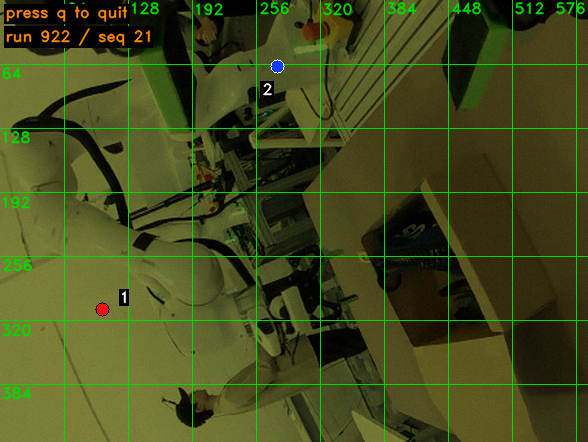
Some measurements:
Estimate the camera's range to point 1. About 405.5 cm
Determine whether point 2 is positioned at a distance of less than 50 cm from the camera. Nope
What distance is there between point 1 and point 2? About 371.4 cm
